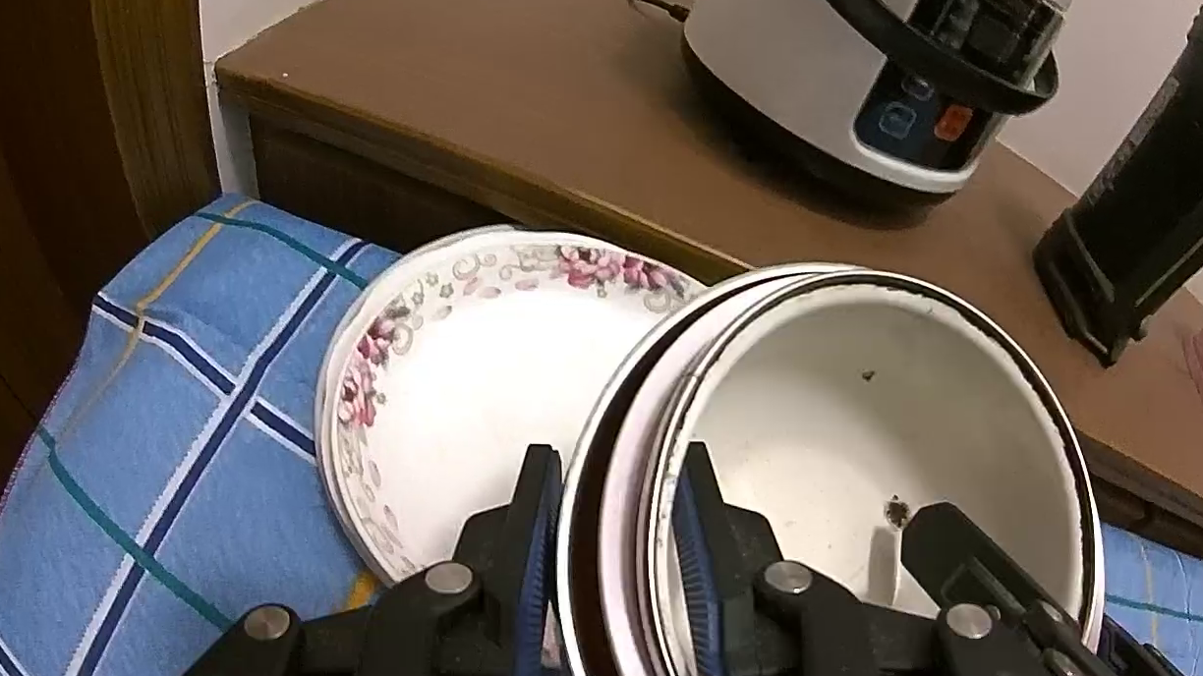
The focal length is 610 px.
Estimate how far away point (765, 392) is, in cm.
13.5
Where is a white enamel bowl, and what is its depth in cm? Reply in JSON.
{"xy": [849, 417], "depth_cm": 14.2}
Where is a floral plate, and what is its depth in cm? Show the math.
Position in the image: (486, 375)
Opposite edges: (396, 265), (550, 445)
Size in pixels = sqrt((550 - 396)^2 + (445 - 265)^2) = 237 px
True size ≈ 9.2 cm
Depth = focal length * true size / size in pixels = 610 * 9.2 / 237 = 23.7 cm
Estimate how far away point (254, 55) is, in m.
0.278
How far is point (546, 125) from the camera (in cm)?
30.0
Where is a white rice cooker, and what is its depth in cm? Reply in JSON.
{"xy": [879, 4], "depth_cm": 22.7}
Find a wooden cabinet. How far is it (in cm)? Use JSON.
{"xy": [507, 71], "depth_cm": 32.7}
